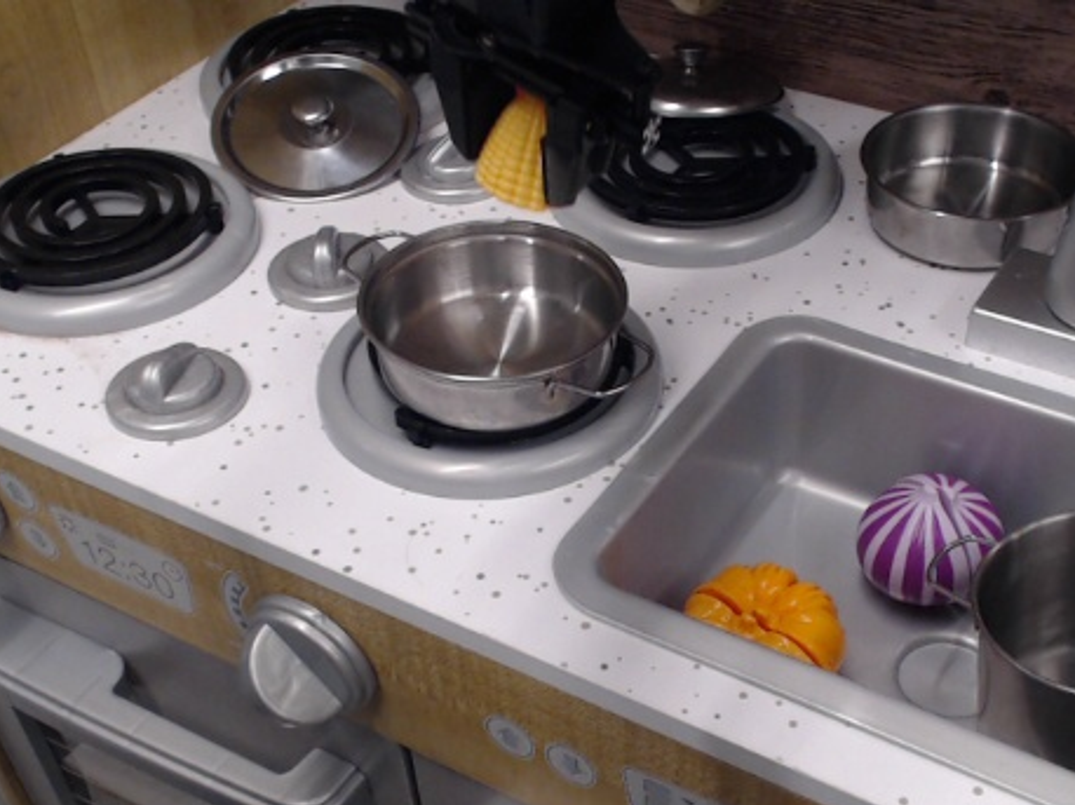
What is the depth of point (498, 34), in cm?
46.7
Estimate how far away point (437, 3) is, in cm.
49.6
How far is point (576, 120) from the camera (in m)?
0.474
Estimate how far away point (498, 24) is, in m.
0.467
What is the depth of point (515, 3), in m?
0.455
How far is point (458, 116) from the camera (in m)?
0.511
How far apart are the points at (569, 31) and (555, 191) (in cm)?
6.0
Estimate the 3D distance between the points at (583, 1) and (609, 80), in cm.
3.0
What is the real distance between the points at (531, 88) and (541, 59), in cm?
1.0
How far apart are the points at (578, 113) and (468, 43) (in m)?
0.050
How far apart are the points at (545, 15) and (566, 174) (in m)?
0.060
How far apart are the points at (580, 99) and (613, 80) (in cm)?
1.7
